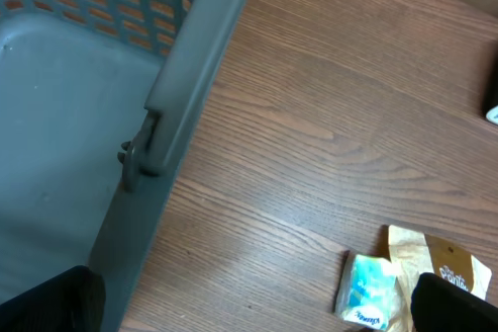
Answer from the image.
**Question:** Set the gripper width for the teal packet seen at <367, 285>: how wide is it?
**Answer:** approximately 0.057 m

